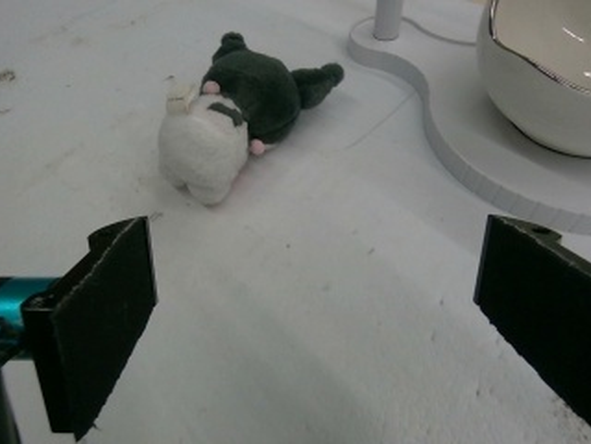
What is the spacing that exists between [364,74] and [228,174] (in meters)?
0.159

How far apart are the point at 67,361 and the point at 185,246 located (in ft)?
0.521

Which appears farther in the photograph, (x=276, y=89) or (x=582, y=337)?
(x=276, y=89)

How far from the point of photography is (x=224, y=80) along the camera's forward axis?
0.229 meters

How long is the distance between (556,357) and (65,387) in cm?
9.1

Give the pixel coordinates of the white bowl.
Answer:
(575, 84)

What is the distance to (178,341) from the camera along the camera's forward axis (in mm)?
188

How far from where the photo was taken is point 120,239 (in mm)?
84

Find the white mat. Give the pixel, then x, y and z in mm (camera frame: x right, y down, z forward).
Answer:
(325,278), at (15, 29, 206)

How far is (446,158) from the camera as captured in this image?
24.9 cm

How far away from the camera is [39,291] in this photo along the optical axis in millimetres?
70

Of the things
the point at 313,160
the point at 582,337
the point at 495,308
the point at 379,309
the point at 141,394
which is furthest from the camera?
the point at 313,160

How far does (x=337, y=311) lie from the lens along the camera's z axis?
0.640ft

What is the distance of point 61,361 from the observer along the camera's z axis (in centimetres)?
6.3

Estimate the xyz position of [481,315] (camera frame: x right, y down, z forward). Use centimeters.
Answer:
(8.7, 4.4, 19.2)

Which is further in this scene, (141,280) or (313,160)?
(313,160)

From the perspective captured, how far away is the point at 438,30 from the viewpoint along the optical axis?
33.8cm

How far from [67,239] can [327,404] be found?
0.562ft

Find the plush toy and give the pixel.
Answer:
(239, 115)

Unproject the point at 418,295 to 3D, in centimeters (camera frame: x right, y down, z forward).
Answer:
(6.0, 3.6, 19.9)
